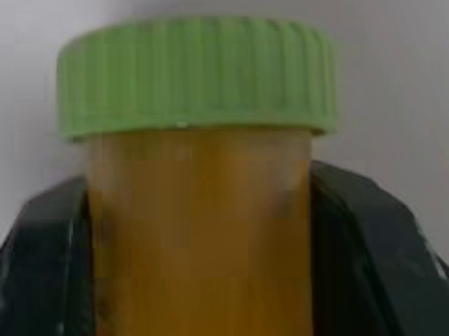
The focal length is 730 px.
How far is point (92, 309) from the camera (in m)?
0.082
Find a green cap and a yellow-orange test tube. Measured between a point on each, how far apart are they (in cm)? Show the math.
Green cap: at (198, 75), depth ≈ 7.6 cm
Yellow-orange test tube: at (201, 296), depth ≈ 7.7 cm
Gap across the image ≈ 2.4 cm
Depth gap = 7.7 - 7.6 = 0.1 cm
Distance = sqrt(gap across the image^2 + depth gap^2) = sqrt(2.4^2 + 0.1^2) = 2.4 cm
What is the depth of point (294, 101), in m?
0.079
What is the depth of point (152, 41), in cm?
7.8
